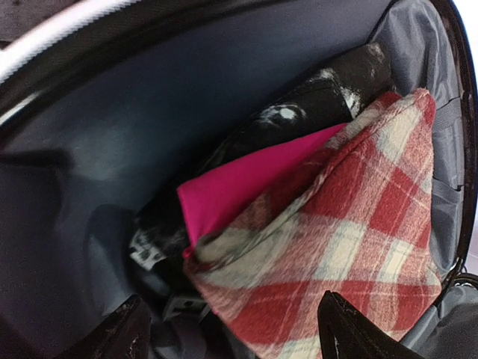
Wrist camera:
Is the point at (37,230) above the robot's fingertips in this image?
Yes.

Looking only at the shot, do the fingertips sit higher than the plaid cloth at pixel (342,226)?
No.

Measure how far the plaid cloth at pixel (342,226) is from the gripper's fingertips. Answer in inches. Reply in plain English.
About 3.5 inches.

